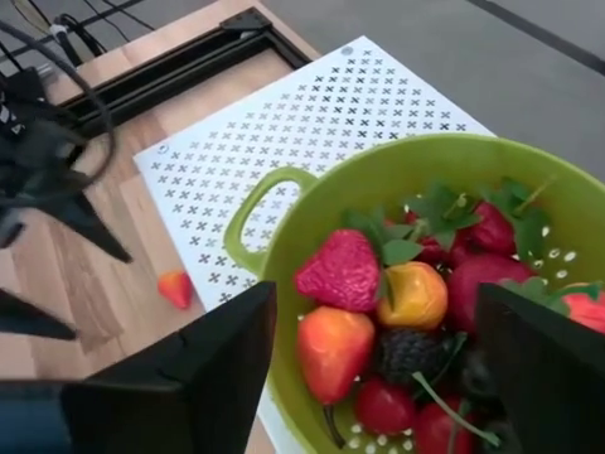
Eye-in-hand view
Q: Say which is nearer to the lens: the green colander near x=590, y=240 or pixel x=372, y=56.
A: The green colander near x=590, y=240
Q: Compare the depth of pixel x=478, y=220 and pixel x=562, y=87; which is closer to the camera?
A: Pixel x=478, y=220
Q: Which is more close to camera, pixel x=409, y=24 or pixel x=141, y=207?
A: Pixel x=141, y=207
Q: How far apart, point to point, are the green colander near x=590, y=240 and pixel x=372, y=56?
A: 9.2 in
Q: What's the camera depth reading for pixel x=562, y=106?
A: 58.8 in
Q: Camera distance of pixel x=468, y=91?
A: 64.2 in
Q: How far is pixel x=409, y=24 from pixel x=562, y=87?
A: 30.7 in
